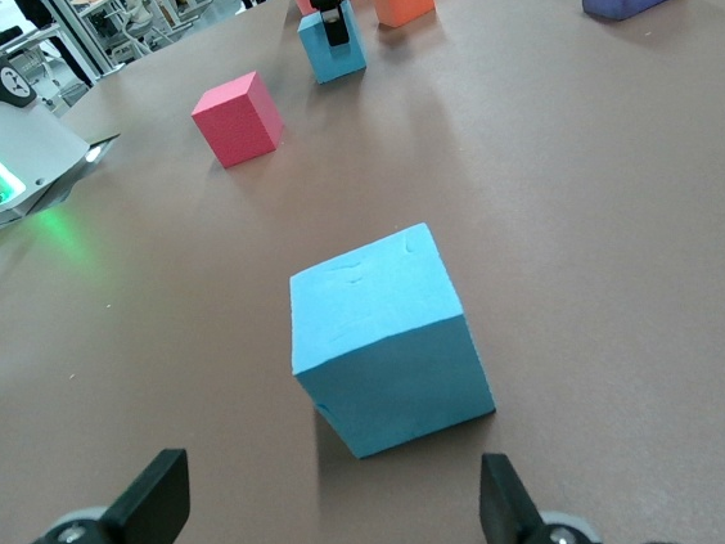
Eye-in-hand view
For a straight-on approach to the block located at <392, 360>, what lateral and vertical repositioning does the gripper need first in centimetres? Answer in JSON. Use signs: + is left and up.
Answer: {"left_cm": -1.8, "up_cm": 3.1}
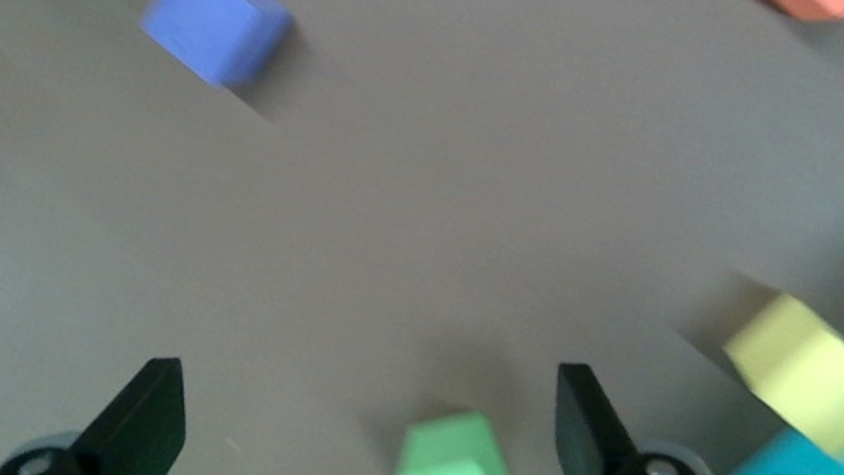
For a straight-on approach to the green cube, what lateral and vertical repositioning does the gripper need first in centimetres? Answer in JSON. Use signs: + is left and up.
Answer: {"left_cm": -3.8, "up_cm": -19.9}
